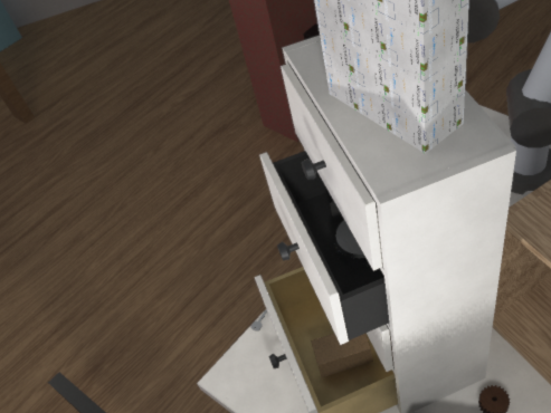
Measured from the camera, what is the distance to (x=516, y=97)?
1238 millimetres

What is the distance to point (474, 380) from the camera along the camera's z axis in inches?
43.09

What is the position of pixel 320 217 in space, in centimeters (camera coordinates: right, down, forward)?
(7.3, 1.7, 104.1)

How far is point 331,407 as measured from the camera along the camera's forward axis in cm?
101.6

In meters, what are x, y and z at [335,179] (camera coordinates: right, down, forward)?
(0.076, -0.034, 0.803)

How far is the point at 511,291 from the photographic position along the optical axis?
3.739ft

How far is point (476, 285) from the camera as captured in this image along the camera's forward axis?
0.864m

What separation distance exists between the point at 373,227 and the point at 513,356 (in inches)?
22.27

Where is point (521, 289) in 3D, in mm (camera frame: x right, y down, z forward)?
(461, 156, 1160)

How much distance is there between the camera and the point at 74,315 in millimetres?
2537

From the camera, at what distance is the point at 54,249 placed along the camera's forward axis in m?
2.780

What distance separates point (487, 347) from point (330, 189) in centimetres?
40.4

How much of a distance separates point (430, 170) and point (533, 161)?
72.7cm

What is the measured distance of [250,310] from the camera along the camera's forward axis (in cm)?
239.2

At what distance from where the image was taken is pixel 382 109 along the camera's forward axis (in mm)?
727
